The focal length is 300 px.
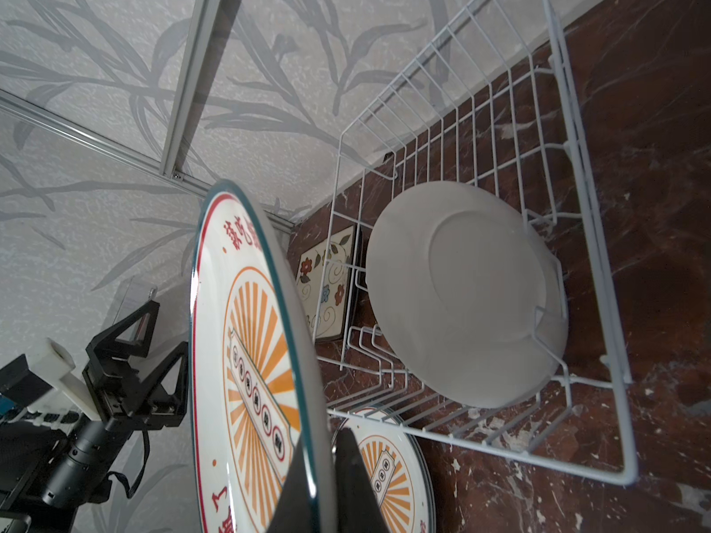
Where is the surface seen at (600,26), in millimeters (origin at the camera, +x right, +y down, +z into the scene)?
(272, -252, 373)

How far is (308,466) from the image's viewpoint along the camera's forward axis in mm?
64

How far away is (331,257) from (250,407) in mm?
484

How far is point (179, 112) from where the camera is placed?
57.6cm

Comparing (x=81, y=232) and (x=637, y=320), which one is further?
(x=81, y=232)

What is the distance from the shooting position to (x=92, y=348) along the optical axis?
1.061 feet

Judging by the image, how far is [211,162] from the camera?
30.05 inches

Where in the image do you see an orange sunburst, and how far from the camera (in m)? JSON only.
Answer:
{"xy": [248, 369], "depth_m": 0.165}

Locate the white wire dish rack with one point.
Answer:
(590,231)

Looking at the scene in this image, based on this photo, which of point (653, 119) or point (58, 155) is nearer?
point (653, 119)

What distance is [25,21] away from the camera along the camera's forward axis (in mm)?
467

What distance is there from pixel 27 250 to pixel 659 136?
104.1 centimetres

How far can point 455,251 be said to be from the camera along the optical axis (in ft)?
0.880

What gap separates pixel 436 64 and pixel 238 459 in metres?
0.562

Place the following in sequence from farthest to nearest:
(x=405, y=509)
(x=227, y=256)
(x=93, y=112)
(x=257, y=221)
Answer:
(x=93, y=112) → (x=405, y=509) → (x=227, y=256) → (x=257, y=221)

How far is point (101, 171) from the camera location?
704 mm

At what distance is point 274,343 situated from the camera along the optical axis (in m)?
0.141

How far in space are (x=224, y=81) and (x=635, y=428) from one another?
0.713m

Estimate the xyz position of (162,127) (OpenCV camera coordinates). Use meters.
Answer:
(-0.457, -0.307, 0.662)
